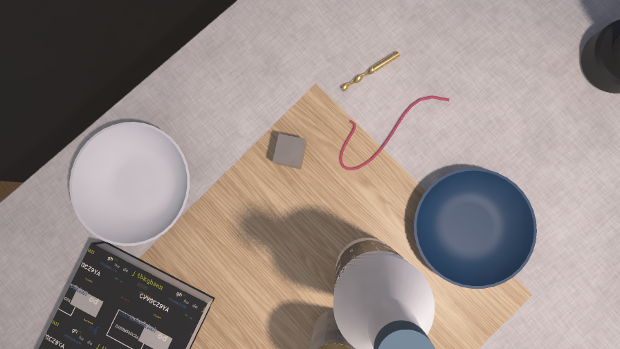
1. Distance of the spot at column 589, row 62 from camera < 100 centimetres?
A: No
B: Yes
B
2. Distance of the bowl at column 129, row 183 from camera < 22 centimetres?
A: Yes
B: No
B
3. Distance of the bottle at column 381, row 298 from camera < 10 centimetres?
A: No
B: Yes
A
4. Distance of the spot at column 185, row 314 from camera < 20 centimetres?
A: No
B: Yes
A
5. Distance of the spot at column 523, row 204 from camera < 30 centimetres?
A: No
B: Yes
A
